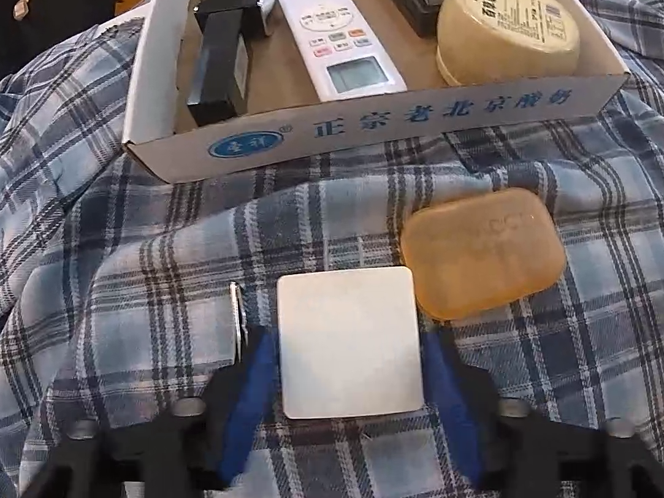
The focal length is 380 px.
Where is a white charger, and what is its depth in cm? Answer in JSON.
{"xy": [347, 342], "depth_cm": 11.3}
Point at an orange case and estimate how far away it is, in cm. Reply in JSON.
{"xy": [483, 249], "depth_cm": 13.0}
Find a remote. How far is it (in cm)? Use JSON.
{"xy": [335, 31], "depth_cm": 17.7}
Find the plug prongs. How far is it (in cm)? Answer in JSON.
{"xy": [236, 324], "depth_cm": 13.7}
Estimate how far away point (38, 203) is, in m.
0.148
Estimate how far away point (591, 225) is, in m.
0.151
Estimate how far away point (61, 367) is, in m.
0.118
